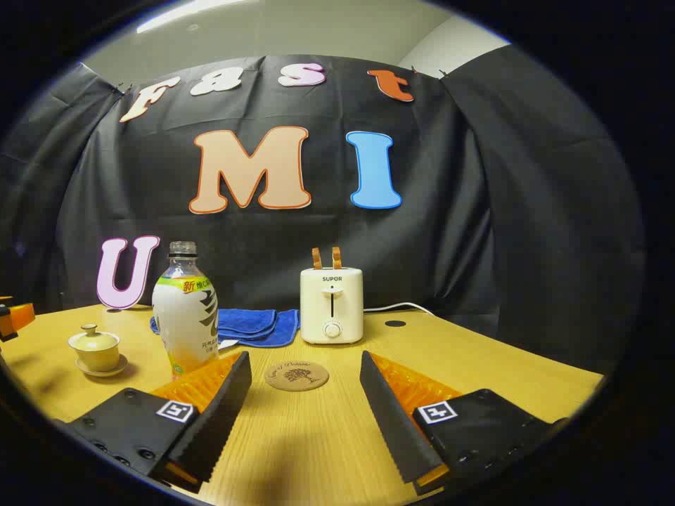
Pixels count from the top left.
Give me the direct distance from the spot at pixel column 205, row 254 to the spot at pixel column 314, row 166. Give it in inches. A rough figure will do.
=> 17 inches.
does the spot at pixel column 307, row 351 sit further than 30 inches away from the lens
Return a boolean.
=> False
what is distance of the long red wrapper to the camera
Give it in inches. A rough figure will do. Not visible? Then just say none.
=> none
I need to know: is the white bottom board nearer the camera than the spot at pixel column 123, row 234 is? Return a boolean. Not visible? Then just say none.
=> none
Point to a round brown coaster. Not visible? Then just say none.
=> column 297, row 374
